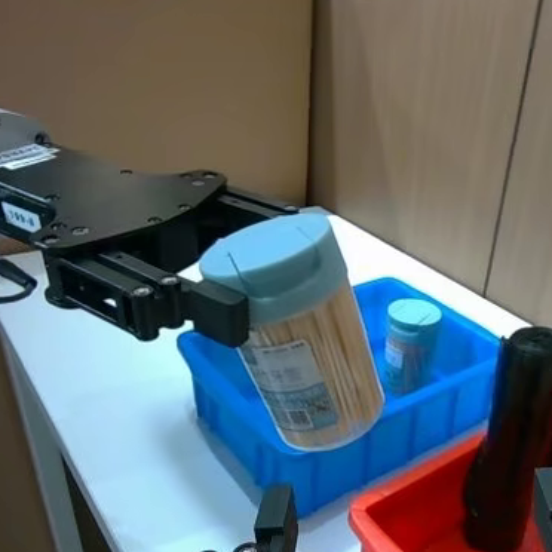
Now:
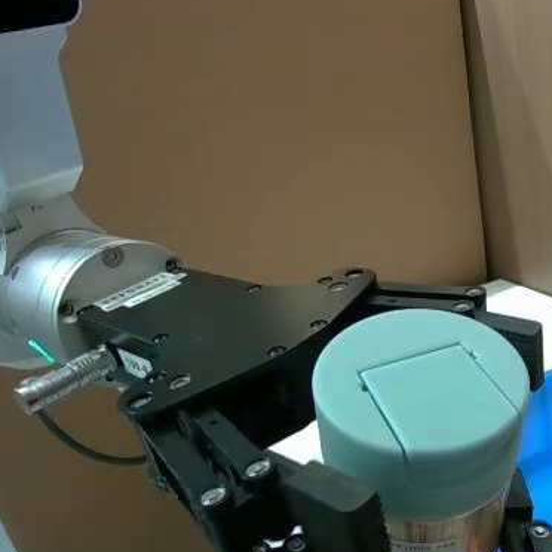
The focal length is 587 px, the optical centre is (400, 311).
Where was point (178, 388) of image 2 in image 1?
[81, 235]
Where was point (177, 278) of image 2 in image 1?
[50, 151]
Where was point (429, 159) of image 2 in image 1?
[265, 80]
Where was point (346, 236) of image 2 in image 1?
[173, 140]
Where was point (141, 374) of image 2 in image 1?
[28, 225]
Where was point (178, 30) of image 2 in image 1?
out of view
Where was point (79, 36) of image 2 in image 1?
out of view
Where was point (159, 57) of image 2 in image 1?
out of view
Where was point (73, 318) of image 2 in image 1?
out of view
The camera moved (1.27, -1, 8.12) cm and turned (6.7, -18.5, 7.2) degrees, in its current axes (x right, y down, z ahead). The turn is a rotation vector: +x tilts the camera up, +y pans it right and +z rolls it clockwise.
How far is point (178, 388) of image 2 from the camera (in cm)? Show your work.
Match in image 1: (81, 235)
Lens distortion: small
Corrected for the turn = (81, 235) rotated by (-6.7, 18.5, -7.2) degrees = (295, 334)
Shift in x = 295 - 178 = 117 px
Pixels from centre = 295 - 400 = -105 px
Depth = (focal length * move right - pixels from centre * move ahead) / shift = (587 * 1.27 - (-105) * 8.12) / 117 = (745.49 - (-852.6)) / 117 = 1598.09 / 117 = 13.7 cm
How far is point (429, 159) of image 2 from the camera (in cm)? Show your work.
Match in image 1: (265, 80)
Lens distortion: small
Corrected for the turn = (265, 80) rotated by (-6.7, 18.5, -7.2) degrees = (436, 167)
Shift in y = 167 - 159 = 8 px, too small to triangulate
Estimated depth ~ 82.5 cm
